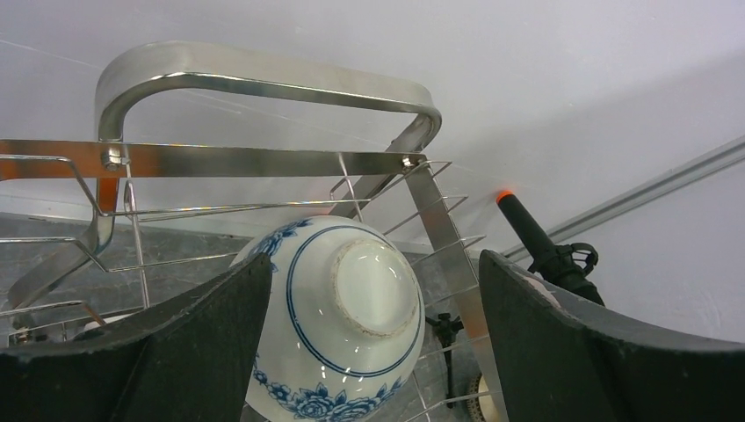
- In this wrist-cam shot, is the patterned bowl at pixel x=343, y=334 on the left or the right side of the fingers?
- left
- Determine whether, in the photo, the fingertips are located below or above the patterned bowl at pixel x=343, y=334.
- above
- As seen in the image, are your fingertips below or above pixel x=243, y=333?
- above
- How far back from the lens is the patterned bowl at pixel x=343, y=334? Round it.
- 16 cm
